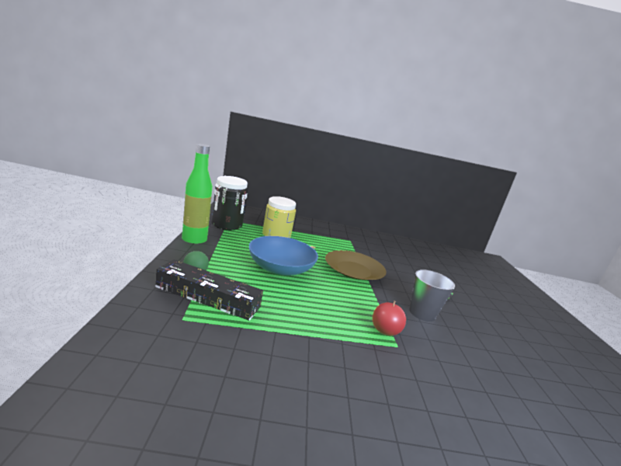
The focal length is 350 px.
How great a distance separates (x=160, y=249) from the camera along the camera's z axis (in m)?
2.600

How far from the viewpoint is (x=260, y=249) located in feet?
2.719

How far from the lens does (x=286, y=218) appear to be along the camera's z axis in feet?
3.033

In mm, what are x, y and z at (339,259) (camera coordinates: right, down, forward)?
(76, 70, 899)

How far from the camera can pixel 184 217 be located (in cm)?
82.2

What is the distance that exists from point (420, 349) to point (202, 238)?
0.548 metres

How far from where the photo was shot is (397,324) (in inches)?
24.06

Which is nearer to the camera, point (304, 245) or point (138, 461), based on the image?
point (138, 461)

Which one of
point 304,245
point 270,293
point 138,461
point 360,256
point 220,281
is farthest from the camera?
point 360,256

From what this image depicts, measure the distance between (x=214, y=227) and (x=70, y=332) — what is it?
1.241 m

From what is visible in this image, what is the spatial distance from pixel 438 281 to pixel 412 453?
0.392 m

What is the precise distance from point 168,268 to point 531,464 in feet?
2.030

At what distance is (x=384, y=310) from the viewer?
0.622 metres

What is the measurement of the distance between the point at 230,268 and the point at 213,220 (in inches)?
9.35

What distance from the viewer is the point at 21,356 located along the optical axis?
1.477m

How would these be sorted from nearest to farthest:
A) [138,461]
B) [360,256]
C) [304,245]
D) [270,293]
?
[138,461], [270,293], [304,245], [360,256]

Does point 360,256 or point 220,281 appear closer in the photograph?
point 220,281

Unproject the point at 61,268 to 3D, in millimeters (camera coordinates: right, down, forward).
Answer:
(-1532, 218, 2126)

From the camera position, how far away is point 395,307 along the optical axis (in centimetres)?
62.9

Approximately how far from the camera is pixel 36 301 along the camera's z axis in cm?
180.7

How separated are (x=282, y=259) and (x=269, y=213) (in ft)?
0.496

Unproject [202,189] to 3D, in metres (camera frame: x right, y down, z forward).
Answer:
(-0.247, -0.101, 0.792)

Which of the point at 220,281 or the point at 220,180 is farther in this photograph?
the point at 220,180
